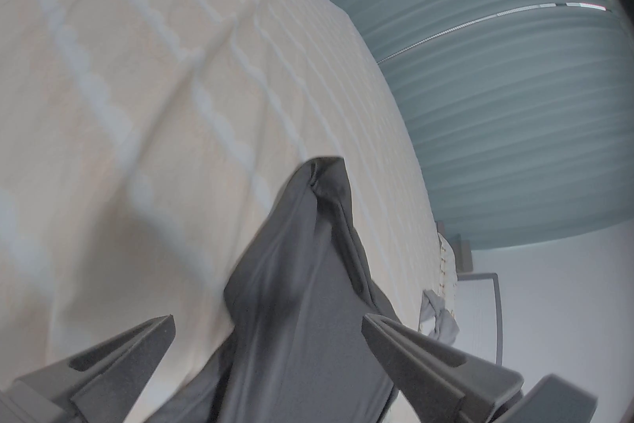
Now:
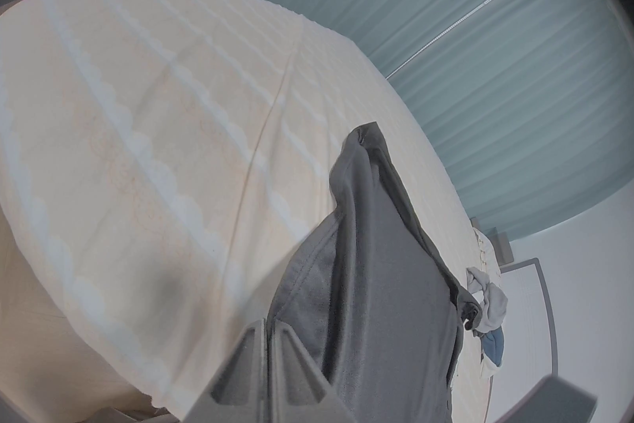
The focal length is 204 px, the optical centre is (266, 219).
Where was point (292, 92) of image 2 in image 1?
[196, 99]
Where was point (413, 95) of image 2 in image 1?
[405, 86]
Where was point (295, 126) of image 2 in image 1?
[176, 183]
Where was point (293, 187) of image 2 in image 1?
hidden
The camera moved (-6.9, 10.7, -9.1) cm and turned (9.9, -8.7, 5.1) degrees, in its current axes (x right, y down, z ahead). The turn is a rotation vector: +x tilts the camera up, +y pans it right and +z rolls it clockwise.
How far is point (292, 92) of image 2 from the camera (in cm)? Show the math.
Same point in image 1: (196, 99)
Lens distortion: too large to triangulate
Estimated depth ≈ 23.8 cm
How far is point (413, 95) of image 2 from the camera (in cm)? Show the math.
Same point in image 1: (405, 86)
Lens distortion: too large to triangulate
Estimated depth ≈ 106.9 cm
